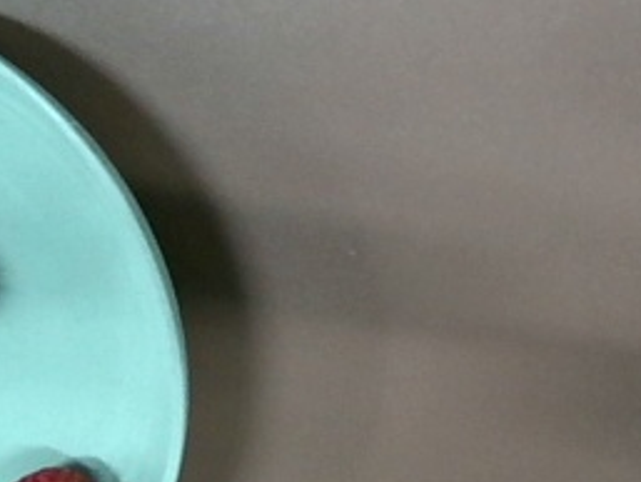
Quick one: depth of the spot at pixel [228, 241]? Answer in a sentence.

The spot at pixel [228, 241] sits 27.6 cm from the camera.

Which has more distance from the camera: the spot at pixel [73, 378] or the spot at pixel [435, 38]? Answer in a sentence.

From the camera's viewpoint, the farther of the spot at pixel [435, 38] and the spot at pixel [73, 378] is the spot at pixel [73, 378].

What depth does the camera see the spot at pixel [410, 46] at? Answer in a sentence.

Measured from the camera, the spot at pixel [410, 46] is 24.7 cm away.

From this vantage point, how far off is the spot at pixel [175, 373]? Answer in a sentence.

The depth of the spot at pixel [175, 373] is 26.1 cm.

Give the 3D distance separating the spot at pixel [73, 378] and the spot at pixel [175, 373]. Answer in a sentence.

The straight-line distance between the spot at pixel [73, 378] and the spot at pixel [175, 373] is 4.8 cm.

